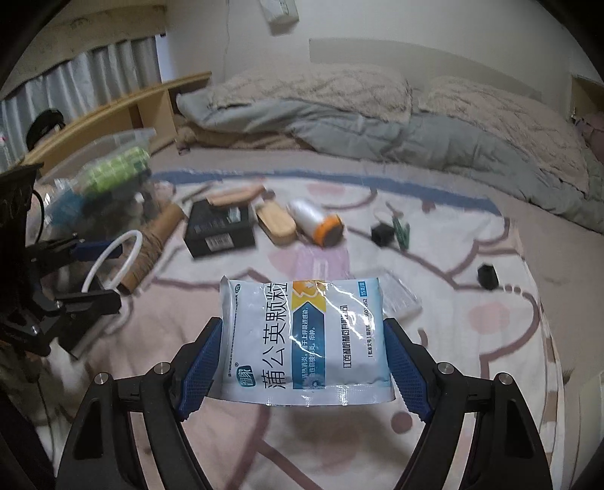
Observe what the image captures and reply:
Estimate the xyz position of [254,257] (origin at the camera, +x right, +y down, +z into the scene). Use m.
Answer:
(-0.068, -0.002, 0.317)

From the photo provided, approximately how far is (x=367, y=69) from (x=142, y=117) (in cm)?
107.3

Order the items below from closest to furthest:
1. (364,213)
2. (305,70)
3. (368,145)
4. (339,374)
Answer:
(339,374) < (364,213) < (368,145) < (305,70)

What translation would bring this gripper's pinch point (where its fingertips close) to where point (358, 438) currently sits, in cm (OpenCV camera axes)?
(4.5, 11.5, 2.1)

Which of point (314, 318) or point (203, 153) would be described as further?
point (203, 153)

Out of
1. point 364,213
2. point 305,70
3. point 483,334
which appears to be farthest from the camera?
point 305,70

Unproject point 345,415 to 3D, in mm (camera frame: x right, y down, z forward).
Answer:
(36, 136, 167)

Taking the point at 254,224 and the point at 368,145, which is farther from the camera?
the point at 368,145

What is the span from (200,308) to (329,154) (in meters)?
0.528

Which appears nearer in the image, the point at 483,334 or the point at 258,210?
the point at 483,334

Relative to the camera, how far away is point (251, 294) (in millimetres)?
119

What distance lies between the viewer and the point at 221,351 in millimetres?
104

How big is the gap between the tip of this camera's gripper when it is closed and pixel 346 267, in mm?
170

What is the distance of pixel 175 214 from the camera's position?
1.283 feet

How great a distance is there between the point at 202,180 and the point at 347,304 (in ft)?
1.760

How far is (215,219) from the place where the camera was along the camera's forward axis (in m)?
0.313

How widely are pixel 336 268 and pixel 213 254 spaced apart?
180 mm

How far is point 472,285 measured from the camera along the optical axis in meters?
0.248

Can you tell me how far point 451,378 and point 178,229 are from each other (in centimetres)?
45.1

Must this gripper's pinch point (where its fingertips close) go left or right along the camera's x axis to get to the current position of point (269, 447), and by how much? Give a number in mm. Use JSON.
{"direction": "left", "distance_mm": 30}

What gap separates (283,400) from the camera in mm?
91

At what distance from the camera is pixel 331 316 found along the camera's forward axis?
4.28 inches

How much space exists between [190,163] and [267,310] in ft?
2.425

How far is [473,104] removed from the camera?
432mm

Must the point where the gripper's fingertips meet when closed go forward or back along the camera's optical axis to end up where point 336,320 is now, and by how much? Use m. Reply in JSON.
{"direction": "back", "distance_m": 0.022}

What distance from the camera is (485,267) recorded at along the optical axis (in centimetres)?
24.0

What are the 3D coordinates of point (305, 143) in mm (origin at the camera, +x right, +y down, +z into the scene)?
(6, -342, 627)
